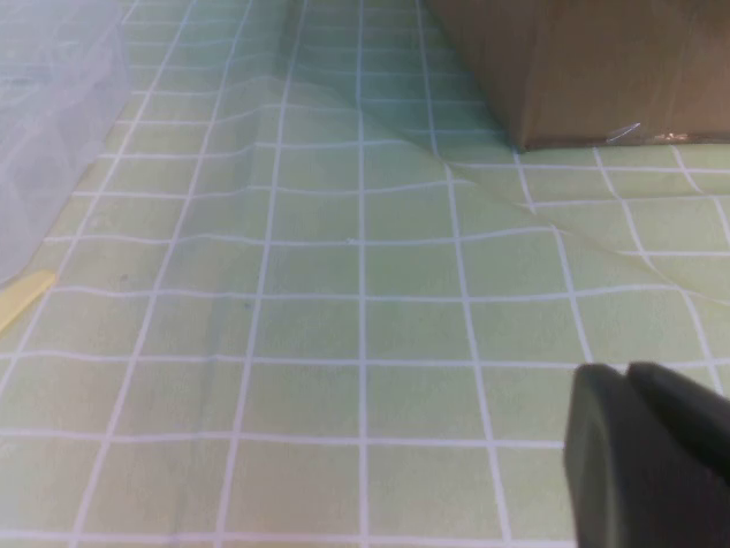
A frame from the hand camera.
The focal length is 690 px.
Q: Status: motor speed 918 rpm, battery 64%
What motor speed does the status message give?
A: The motor speed is 918 rpm.
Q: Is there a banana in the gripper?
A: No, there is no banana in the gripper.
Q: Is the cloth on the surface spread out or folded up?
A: The cloth is spread out, with some gentle wrinkles.
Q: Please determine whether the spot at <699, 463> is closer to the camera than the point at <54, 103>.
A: Yes
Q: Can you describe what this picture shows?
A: A green cloth with a white grid covers the surface, with a brown box-like object at the upper right, a translucent plastic object and a bit of something yellowish at the left, and a dark gripper part at the lower right.
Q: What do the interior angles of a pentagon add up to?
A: 540 degrees
